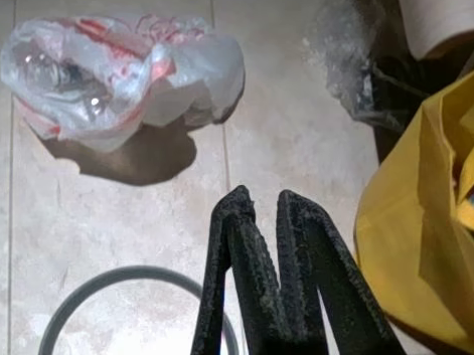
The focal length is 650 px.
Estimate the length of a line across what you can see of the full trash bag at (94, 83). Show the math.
Real size ≈ 32.7 cm
Edges: (6, 85), (245, 82)
Size in pixels = √((245 − 6)² + (85 − 82)²) = 239 px
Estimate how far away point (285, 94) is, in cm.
95.7
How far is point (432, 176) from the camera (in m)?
0.66
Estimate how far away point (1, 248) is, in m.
0.88
